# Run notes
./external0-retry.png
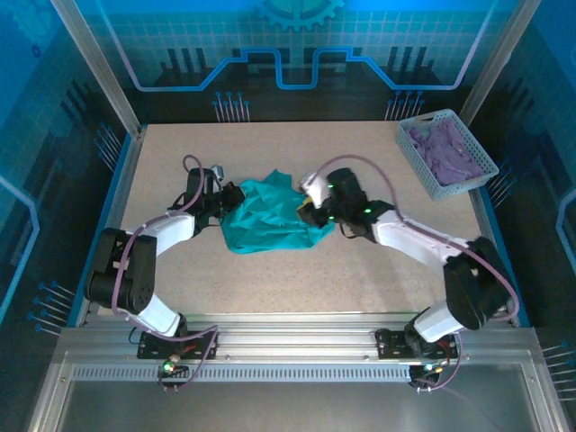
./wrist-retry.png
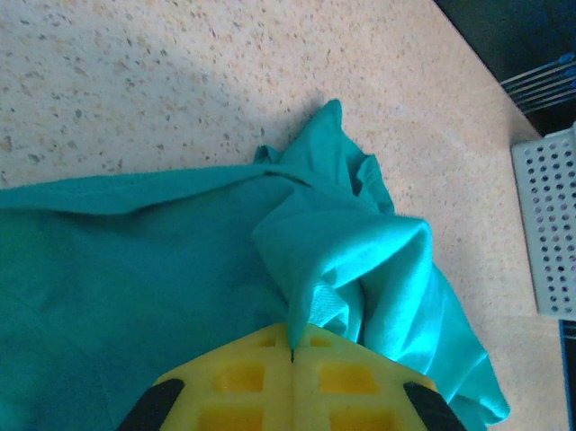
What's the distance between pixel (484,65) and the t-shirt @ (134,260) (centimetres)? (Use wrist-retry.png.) Roughly 56.9 cm.
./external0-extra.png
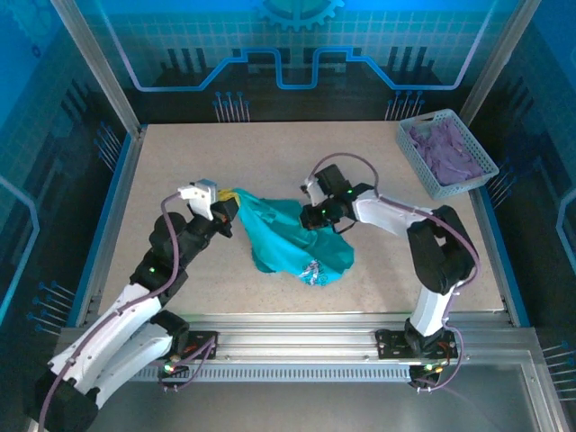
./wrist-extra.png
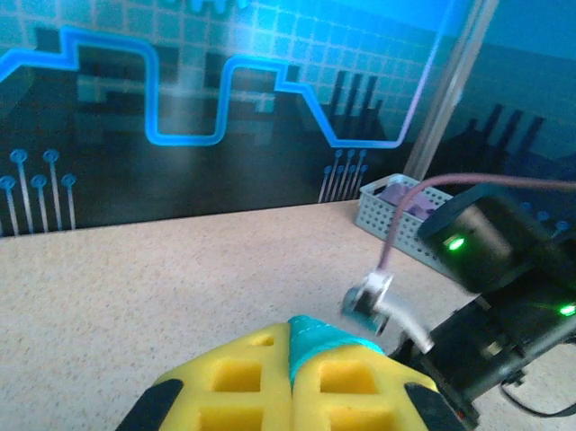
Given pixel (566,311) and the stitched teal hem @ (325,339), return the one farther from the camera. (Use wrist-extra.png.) Pixel (566,311).
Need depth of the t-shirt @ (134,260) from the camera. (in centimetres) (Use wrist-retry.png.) Roughly 14.4 cm.
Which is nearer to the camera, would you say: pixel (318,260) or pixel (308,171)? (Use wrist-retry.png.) Pixel (318,260).
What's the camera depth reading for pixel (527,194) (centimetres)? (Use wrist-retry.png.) Roughly 52.7 cm.
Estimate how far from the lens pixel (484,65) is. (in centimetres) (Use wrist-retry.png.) Roughly 51.6 cm.
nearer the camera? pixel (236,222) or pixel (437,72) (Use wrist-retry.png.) Pixel (236,222).
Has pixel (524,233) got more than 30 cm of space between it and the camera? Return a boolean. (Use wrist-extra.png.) False
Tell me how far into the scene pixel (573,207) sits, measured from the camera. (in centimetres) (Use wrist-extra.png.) Roughly 65.2 cm.
